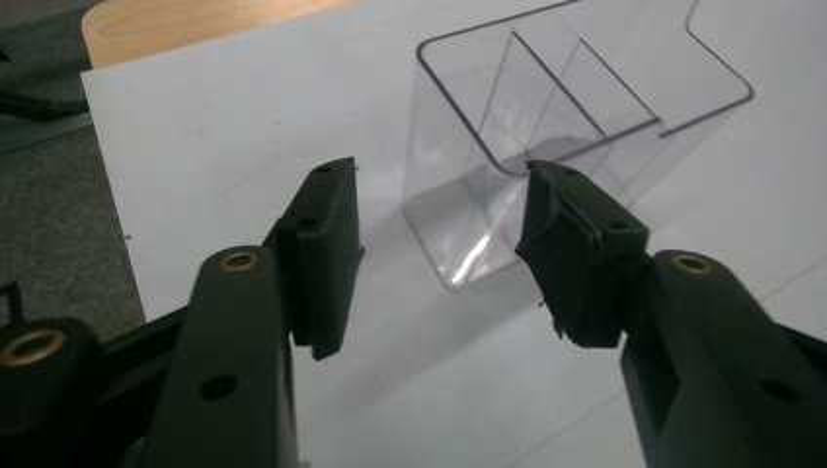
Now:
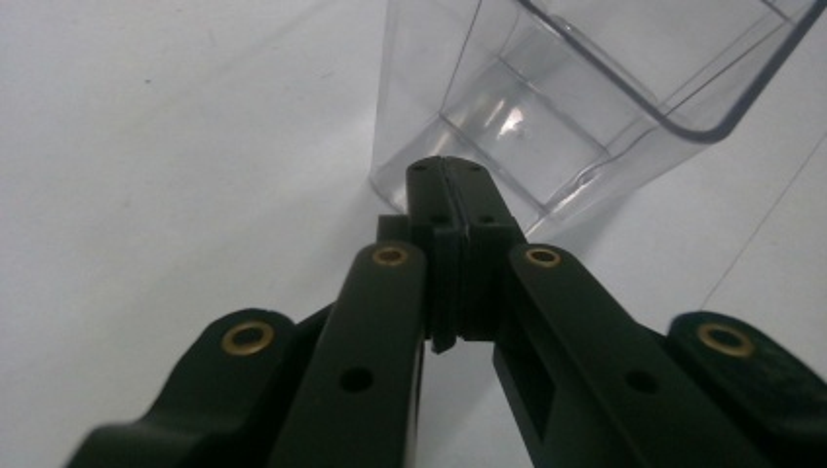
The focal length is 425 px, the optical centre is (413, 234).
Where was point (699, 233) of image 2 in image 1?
[786, 241]
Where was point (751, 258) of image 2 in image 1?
out of view
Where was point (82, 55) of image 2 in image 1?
[411, 59]
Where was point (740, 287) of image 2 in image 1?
[815, 282]
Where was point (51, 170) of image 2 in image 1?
[390, 109]
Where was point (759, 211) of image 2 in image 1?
out of view
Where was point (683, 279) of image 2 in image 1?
[768, 265]
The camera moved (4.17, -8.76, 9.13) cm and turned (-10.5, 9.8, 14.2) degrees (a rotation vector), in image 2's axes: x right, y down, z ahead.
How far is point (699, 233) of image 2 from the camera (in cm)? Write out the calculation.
Match in image 1: (786, 241)
Lens distortion: small
Without the rotation = (786, 241) rotated by (10.5, -9.8, -14.2) degrees = (665, 91)
Shift in y = 91 - 233 = -142 px
Pixels from centre = 91 - 234 = -143 px
Depth = (focal length * move down - pixels from centre * move ahead) / shift = (425 * (-8.76) - (-143) * 9.13) / (-142) = (-3723 - (-1305.59)) / (-142) = -2417.41 / (-142) = 17.0 cm
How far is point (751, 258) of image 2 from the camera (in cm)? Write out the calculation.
Match in image 1: out of view, so can't triangulate
Depth: about 16.9 cm
